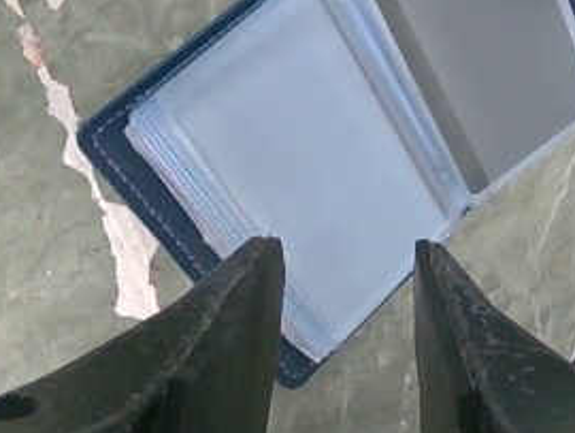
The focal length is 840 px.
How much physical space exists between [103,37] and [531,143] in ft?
0.451

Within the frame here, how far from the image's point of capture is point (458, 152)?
0.255 meters

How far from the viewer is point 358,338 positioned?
27.1 cm

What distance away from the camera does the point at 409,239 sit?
0.841ft

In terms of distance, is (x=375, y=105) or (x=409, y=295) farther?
(x=409, y=295)

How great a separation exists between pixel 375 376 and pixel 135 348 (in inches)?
7.53

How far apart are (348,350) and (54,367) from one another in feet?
0.299

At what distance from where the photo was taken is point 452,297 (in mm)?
114

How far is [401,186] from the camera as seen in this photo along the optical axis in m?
0.250

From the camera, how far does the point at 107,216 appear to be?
22.2cm

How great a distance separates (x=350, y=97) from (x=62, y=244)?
0.086 m

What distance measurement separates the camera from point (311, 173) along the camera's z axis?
0.235m

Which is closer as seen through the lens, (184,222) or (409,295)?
(184,222)

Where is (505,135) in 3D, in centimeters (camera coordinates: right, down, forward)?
(7.0, -2.6, 25.9)

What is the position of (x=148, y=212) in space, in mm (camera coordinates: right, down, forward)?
(-36, -1, 223)

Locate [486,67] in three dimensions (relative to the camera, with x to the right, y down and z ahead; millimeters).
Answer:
(61, -45, 248)

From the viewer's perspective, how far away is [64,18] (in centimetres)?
20.4

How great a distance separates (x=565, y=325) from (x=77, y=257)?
7.46 inches

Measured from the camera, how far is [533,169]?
0.288 m

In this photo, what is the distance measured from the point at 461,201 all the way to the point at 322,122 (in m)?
0.058
